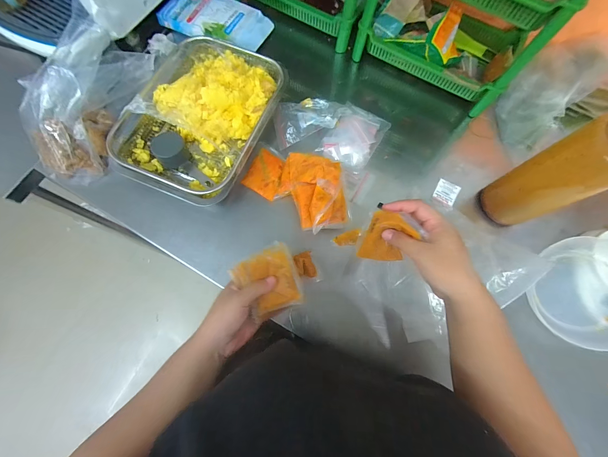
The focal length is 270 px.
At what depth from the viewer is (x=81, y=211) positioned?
2.013ft

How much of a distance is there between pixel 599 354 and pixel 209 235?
654 mm

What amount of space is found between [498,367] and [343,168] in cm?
36.0

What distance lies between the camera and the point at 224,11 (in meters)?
0.565

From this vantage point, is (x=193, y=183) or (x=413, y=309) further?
(x=193, y=183)

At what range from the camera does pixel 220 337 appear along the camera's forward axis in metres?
0.314

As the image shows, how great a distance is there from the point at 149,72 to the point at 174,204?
0.259 metres

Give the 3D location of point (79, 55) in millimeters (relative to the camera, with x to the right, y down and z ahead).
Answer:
(-361, -278, 438)

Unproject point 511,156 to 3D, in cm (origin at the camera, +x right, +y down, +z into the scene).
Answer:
(40.0, -13.8, 52.5)

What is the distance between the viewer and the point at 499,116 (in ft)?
1.769

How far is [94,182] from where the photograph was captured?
1.576 ft

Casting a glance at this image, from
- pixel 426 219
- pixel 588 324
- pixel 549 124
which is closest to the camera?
pixel 426 219

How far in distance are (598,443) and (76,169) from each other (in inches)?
36.11

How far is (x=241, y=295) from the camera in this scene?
0.330m

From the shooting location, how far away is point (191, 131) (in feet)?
1.610

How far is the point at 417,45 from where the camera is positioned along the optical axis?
0.499 m

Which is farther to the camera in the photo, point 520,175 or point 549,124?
point 549,124

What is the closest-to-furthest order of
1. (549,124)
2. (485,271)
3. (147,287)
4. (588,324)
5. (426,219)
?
(426,219)
(485,271)
(588,324)
(549,124)
(147,287)

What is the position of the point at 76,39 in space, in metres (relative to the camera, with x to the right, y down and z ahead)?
(-0.369, -0.306, 0.441)

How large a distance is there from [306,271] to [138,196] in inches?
11.62

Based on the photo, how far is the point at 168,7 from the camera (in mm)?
568

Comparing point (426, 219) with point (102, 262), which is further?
point (102, 262)

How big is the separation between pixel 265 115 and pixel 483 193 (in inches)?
16.14
